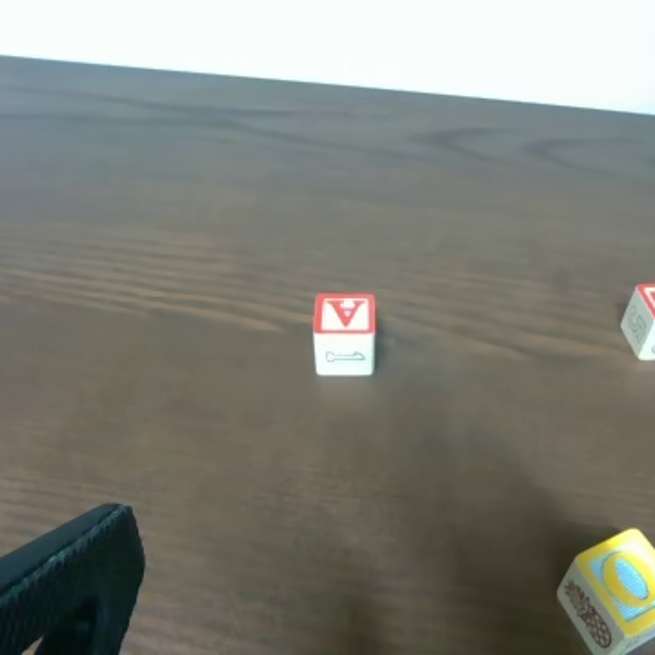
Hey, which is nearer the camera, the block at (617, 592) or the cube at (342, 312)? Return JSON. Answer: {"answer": "block"}
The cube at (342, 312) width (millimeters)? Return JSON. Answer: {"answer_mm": 29}
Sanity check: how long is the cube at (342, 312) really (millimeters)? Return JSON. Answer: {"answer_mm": 42}
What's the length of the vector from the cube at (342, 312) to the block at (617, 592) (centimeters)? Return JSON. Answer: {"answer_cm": 17.3}
